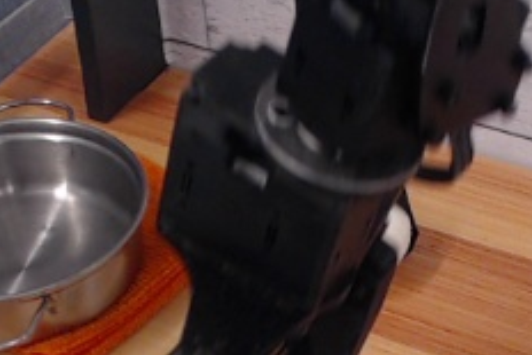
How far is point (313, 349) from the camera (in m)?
0.406
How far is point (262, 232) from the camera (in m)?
0.330
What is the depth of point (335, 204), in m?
0.314
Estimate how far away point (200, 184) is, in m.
0.330
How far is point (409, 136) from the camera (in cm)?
31.3
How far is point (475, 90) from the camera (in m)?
0.303
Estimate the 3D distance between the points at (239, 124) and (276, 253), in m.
0.034
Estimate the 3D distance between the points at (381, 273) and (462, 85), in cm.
9.2
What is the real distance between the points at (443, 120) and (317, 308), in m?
0.062
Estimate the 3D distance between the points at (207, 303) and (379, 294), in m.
0.073
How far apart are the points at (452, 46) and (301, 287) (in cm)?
7.7
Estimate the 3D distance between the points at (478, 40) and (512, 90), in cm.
2.7
